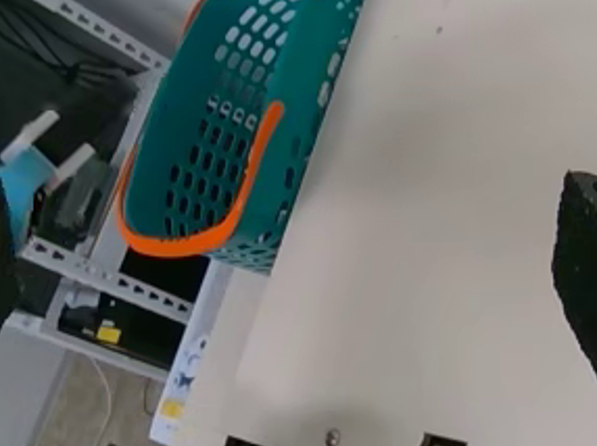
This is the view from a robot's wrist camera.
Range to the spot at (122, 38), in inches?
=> around 54.6in
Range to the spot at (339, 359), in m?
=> around 0.644m
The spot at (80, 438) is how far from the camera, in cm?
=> around 263.6cm
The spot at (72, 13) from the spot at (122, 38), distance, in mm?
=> around 91mm
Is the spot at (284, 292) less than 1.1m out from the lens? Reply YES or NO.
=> YES
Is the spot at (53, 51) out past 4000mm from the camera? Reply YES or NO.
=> NO
